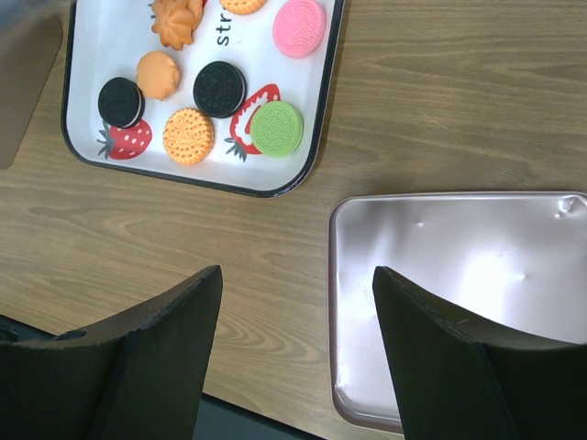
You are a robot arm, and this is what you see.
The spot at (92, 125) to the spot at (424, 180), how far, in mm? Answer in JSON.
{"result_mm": 322}
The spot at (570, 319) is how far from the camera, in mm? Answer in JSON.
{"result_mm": 244}
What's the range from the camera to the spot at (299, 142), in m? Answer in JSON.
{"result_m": 0.285}
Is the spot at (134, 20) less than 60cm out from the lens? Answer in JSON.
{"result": true}
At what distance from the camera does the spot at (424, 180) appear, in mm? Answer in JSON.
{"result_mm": 269}
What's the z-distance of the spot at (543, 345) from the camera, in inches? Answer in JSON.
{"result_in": 2.7}
